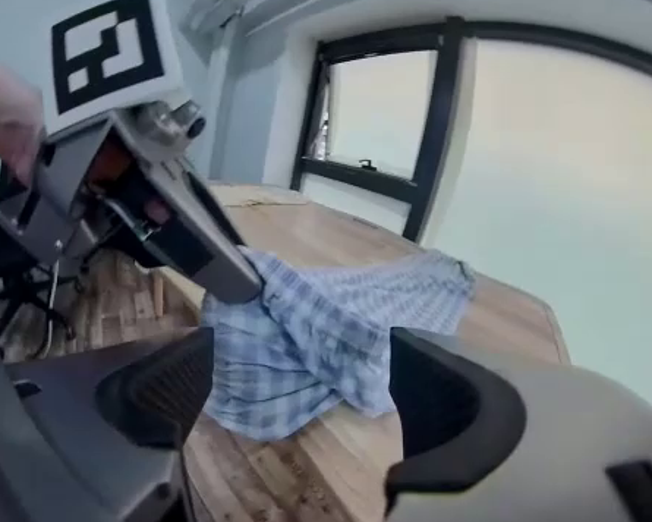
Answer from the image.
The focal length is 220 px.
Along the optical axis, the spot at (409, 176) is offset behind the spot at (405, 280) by 74.0 cm.
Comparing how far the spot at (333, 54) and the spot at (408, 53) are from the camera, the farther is the spot at (333, 54).
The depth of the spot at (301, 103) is 126.5 cm.
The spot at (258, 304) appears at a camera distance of 15.1 cm.
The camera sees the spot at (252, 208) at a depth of 70.2 cm.
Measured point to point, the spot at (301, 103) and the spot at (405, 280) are 141.0 cm apart.
